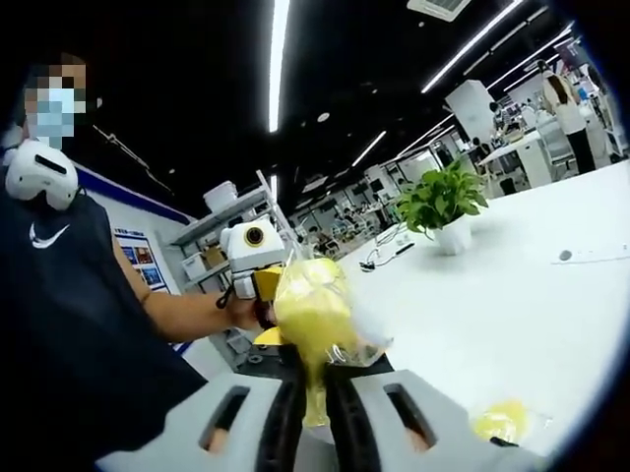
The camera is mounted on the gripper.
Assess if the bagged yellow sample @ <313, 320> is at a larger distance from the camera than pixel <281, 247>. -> no
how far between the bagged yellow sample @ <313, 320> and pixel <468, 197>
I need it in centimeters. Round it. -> roughly 73 centimeters
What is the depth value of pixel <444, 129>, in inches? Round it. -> 179 inches, roughly.
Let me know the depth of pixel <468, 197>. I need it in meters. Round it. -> About 0.57 meters.
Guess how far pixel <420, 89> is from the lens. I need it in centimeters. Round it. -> It's 323 centimeters away.
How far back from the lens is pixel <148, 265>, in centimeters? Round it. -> 162 centimeters.
